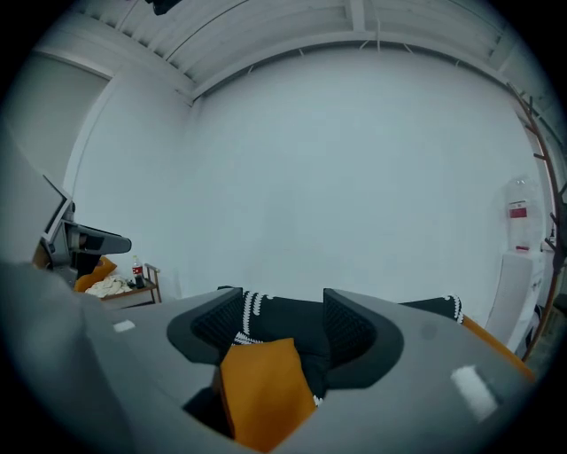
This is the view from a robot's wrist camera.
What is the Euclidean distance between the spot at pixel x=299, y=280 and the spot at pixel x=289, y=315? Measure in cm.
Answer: 20.5 cm
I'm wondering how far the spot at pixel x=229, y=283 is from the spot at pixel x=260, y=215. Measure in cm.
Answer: 54.8 cm
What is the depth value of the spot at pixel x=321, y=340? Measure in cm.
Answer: 54.9 cm
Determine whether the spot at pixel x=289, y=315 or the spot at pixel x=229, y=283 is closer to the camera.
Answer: The spot at pixel x=289, y=315
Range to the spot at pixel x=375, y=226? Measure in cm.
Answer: 59.3 cm
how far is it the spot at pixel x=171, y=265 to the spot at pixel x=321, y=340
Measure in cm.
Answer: 141.5 cm
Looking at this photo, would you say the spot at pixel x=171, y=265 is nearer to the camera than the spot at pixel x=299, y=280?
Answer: No
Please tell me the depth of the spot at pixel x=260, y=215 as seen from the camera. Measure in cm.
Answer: 82.5 cm
